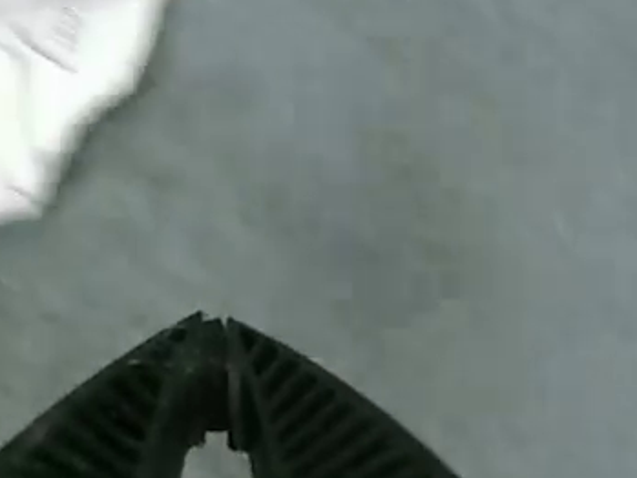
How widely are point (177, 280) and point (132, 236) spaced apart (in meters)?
0.02

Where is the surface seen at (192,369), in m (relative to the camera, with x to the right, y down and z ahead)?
(-0.018, 0.019, 0.120)

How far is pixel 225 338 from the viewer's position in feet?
0.43

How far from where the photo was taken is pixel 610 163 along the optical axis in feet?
1.27

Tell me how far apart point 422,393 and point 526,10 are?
0.17 meters

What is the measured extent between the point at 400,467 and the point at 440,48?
25.9 centimetres

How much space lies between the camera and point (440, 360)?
13.57 inches

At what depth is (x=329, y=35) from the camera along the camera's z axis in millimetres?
307

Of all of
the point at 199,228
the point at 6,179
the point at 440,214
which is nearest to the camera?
the point at 6,179

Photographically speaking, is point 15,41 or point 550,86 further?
point 550,86

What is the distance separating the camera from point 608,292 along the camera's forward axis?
15.37 inches

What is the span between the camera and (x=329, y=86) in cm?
30.8

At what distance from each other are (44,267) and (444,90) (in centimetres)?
17.2

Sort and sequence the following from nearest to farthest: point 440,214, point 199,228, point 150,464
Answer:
point 150,464 < point 199,228 < point 440,214

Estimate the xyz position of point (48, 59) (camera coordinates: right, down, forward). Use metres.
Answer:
(-0.079, -0.052, 0.239)

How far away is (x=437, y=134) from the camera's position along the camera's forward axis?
33.6 cm

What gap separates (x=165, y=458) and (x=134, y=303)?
0.17m

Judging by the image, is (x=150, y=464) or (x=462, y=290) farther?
(x=462, y=290)

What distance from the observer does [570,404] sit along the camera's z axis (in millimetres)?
383

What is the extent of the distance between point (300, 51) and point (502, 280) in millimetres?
134

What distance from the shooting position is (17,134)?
0.765 ft

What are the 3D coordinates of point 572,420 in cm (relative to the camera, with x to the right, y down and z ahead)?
(11.5, 8.2, 38.4)

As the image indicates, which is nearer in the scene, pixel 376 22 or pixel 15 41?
pixel 15 41
